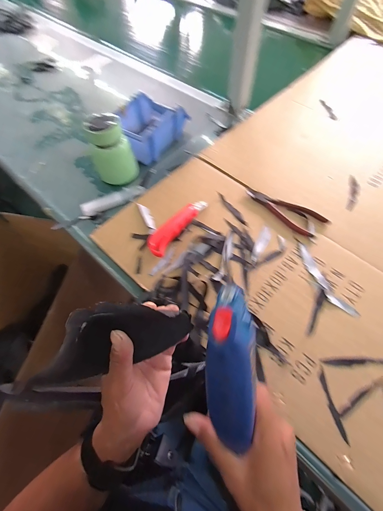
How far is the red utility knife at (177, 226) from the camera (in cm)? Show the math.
Edge pixels: (201, 201), (154, 256)
Real size parallel to the image plane ≈ 13.0 cm
Size in pixels = √((201 - 154)² + (256 - 201)²) = 72 px
Focal length ≈ 240 px
Depth = focal length · real size / size in pixels = 240 · 13.0 / 72 = 43.3 cm
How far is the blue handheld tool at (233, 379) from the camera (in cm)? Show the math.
Edge pixels: (230, 283), (230, 450)
Real size parallel to the image plane ≈ 13.6 cm
Size in pixels = 450 - 283 = 167 px
Depth = focal length · real size / size in pixels = 240 · 13.6 / 167 = 19.5 cm
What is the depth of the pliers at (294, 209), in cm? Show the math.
Edge pixels: (246, 190), (329, 222)
Real size parallel to the image plane ≈ 17.0 cm
Size in pixels = √((329 - 246)² + (222 - 190)²) = 89 px
Depth = focal length · real size / size in pixels = 240 · 17.0 / 89 = 45.8 cm
